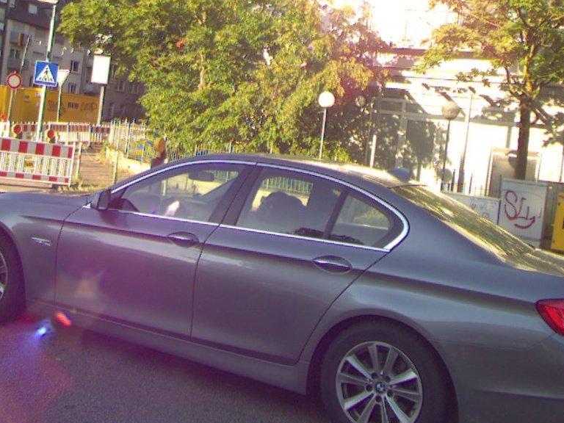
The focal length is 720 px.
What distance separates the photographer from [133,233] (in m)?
4.62

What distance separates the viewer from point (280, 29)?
1742 centimetres

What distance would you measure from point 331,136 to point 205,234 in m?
14.3

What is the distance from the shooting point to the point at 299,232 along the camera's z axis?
462cm

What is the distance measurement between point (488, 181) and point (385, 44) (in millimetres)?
4576

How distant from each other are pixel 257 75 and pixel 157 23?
4285 millimetres

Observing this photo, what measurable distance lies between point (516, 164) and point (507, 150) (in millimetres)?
375

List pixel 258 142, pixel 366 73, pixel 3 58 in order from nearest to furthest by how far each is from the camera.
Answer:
pixel 366 73
pixel 258 142
pixel 3 58

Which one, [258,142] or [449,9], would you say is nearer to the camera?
[449,9]

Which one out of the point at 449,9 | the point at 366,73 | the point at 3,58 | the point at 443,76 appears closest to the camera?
the point at 449,9

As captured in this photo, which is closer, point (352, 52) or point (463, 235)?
point (463, 235)

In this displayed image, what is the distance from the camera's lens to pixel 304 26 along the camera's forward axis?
1859cm

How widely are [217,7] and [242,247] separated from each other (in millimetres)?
15631

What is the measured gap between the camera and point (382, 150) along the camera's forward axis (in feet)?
67.3

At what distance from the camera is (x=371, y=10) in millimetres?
20409

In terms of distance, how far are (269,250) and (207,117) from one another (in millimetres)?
14313

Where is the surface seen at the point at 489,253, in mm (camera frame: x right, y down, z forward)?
(1105, 208, 4027)

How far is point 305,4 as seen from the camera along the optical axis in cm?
1731

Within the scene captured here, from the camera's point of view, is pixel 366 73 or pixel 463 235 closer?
pixel 463 235

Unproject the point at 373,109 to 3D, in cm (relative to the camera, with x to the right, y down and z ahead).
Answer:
(255, -280, 2061)

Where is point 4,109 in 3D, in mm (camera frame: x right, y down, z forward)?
(-17905, -6269, 45060)

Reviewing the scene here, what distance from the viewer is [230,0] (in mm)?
18248

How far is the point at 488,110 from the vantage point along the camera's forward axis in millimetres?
19293
